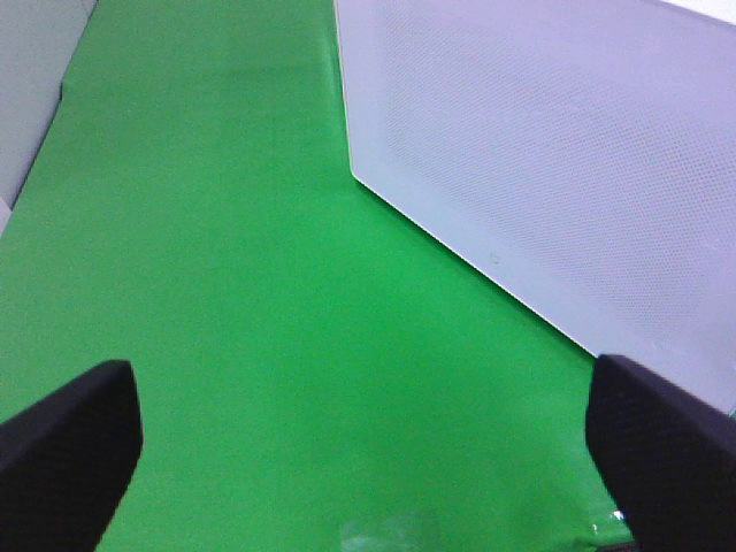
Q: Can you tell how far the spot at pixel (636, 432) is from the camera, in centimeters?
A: 10.3 centimeters
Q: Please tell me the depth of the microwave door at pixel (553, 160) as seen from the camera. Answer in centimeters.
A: 34.0 centimeters
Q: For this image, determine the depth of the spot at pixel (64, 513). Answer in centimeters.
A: 9.3 centimeters
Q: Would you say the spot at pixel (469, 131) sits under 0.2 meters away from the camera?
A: no
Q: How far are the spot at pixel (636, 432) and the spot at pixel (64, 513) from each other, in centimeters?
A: 9.8 centimeters
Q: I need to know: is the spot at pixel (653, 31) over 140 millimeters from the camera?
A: yes
